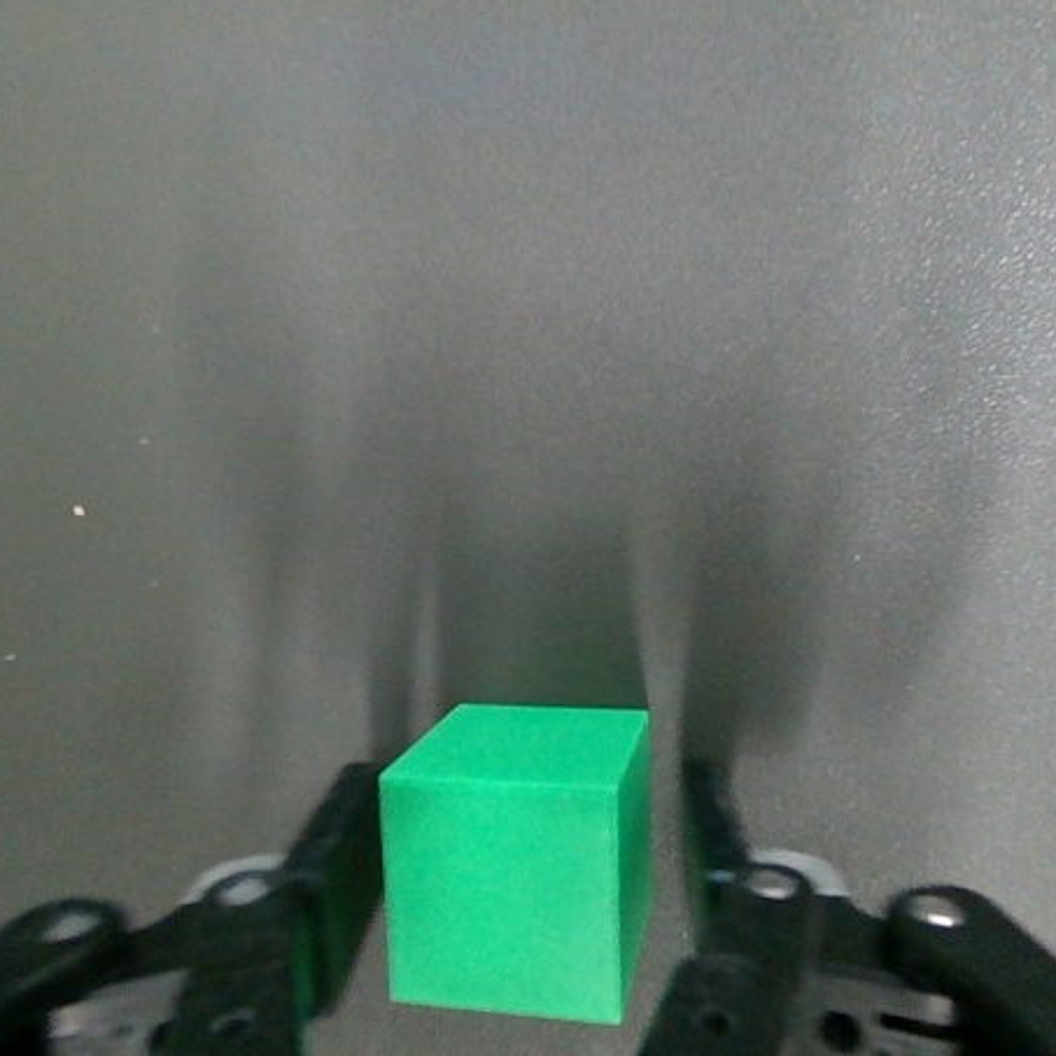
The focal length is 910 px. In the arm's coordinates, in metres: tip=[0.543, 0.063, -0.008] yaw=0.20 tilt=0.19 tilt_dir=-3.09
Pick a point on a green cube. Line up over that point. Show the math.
Green cube: at (518, 810)
Going straight down, the gripper lands at: (533, 848)
Offset right in the picture ≈ 0.009 m
Offset up in the picture ≈ 0.024 m
Picture right, in the arm's axes = (cos(yaw), sin(yaw)) = (cos(0.20), sin(0.20)) = (0.980, 0.199)
Picture up, in the arm's axes = (-sin(yaw), cos(yaw)) = (-0.199, 0.980)
Move = offset right * picture right + offset up * picture up = 0.009 * (0.980, 0.199) + 0.024 * (-0.199, 0.980) = (0.004, 0.025) m
Target = tip + move = (0.543, 0.063) + (0.004, 0.025) = (0.547, 0.088) m
Distance to move = sqrt(0.004^2 + 0.025^2) = 0.025 m
Lined up to begin with (within 0.02 m)? 0.025 >= 0.02, so no
